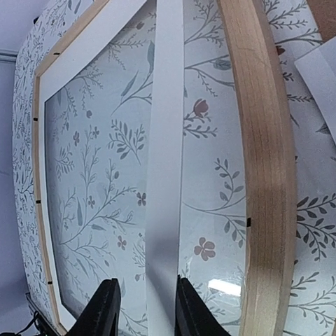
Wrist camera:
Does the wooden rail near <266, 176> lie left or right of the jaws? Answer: right
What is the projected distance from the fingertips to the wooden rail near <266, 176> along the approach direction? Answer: 2.3 cm
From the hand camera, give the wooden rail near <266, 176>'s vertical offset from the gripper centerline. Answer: up: 4.2 cm
